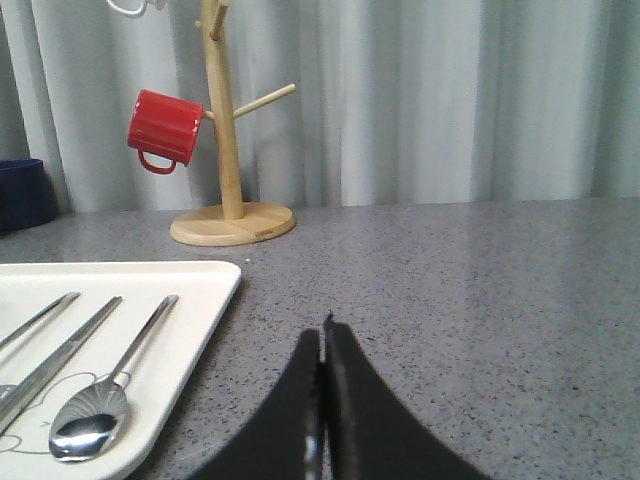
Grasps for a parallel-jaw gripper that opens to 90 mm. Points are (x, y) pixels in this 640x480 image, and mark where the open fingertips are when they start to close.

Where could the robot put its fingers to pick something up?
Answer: [[102, 365], [147, 365]]

